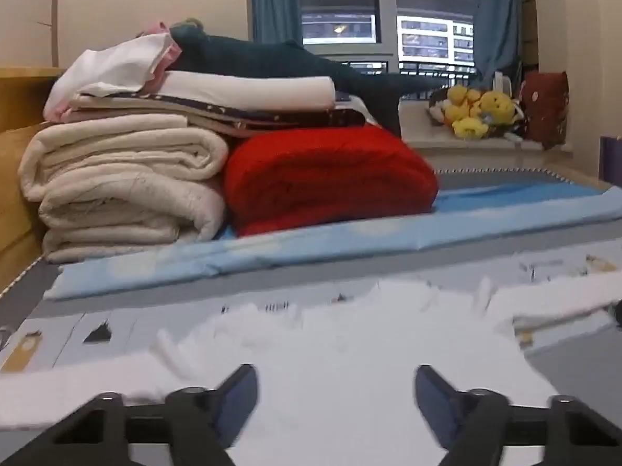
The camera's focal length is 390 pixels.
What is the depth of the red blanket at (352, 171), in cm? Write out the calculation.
Real size ≈ 52.8 cm
Edges: (224, 188), (425, 162)
Size in the image = √((425 − 224)² + (188 − 162)²) = 203 px
Depth = focal length × real size / size in the image = 390 × 52.8 / 203 = 101.4 cm
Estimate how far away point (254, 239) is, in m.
0.90
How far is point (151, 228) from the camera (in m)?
0.91
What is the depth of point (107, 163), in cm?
86.2
